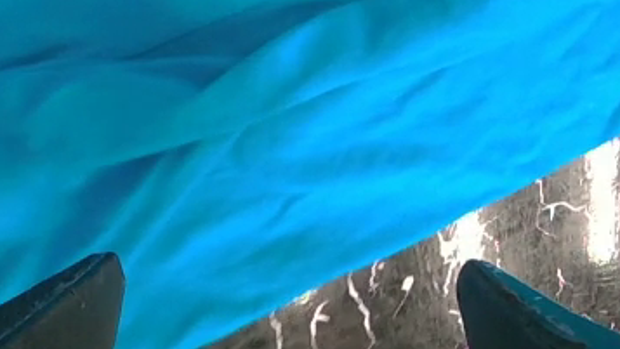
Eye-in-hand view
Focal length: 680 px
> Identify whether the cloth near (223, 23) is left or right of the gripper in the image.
left
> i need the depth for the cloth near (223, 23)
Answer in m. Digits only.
0.179
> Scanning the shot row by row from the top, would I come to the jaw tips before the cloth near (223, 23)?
no
